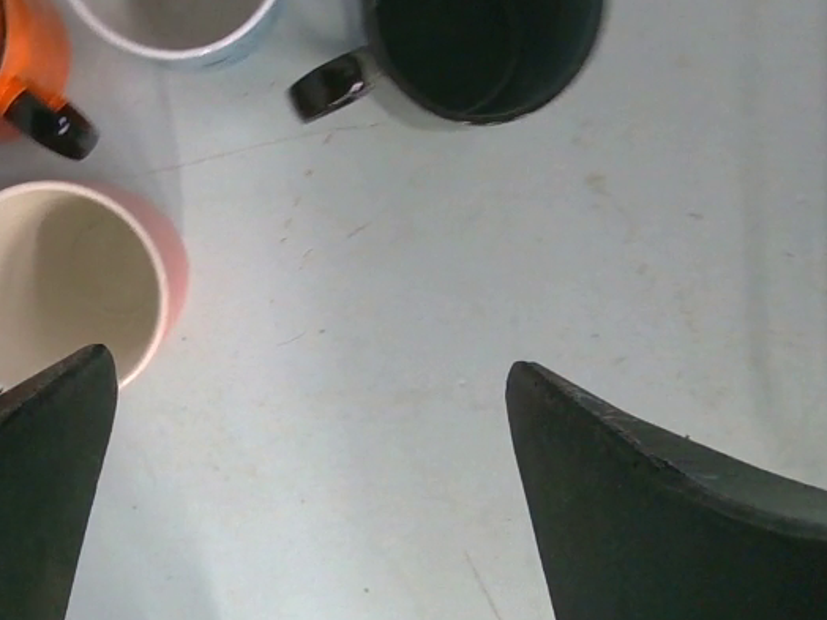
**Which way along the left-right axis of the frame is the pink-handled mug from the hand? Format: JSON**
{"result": "left"}

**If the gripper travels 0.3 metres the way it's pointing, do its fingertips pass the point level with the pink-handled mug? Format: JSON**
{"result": true}

